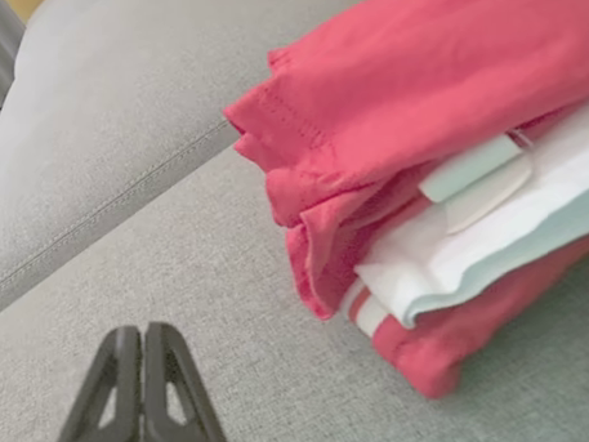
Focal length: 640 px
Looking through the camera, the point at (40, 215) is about 0.585 m away.
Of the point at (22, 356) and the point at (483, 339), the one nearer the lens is the point at (483, 339).
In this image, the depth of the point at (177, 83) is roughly 0.625 m.
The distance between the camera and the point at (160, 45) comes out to 0.741 m.
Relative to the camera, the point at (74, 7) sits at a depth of 1.682 m.
